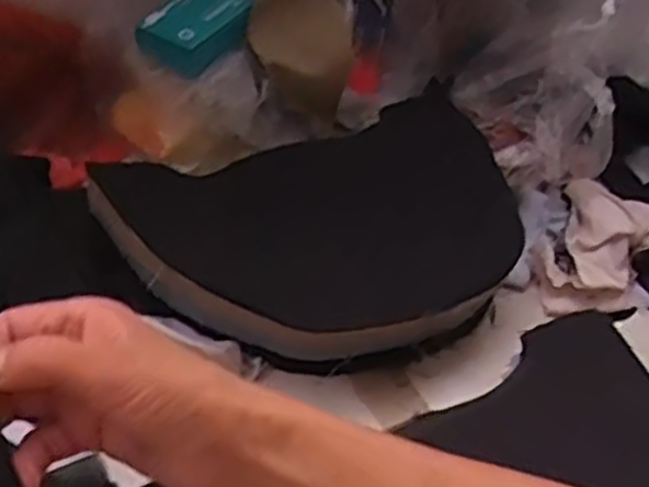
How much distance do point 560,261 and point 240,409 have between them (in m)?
0.375

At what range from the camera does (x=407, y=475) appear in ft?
1.086

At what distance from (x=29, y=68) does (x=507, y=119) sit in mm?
395

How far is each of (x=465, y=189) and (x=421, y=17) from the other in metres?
0.207

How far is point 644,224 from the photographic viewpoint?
2.183 ft

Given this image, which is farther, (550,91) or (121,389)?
(550,91)

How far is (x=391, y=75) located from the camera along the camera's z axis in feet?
2.568

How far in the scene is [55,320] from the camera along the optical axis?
0.347 metres

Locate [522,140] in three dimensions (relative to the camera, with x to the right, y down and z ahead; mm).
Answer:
(160, -83, 686)

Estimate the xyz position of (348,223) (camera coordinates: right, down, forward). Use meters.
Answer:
(0.017, -0.015, 0.607)

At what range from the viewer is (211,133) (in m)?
0.670

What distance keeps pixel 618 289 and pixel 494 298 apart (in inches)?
3.62

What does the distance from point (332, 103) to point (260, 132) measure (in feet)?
0.222

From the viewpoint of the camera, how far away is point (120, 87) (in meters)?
0.710

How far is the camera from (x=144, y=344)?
33.5 centimetres

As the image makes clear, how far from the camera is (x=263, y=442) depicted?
33.2 cm

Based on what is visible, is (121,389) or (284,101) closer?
(121,389)

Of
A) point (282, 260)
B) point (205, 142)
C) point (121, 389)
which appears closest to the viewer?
point (121, 389)

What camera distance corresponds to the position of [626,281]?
62.6 centimetres

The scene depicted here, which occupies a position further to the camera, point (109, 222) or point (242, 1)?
point (242, 1)

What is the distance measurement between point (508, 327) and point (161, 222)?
252mm

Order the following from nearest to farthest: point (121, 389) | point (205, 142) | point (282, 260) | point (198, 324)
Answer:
point (121, 389) → point (198, 324) → point (282, 260) → point (205, 142)

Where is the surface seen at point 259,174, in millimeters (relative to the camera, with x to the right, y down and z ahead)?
(-47, -50, 616)
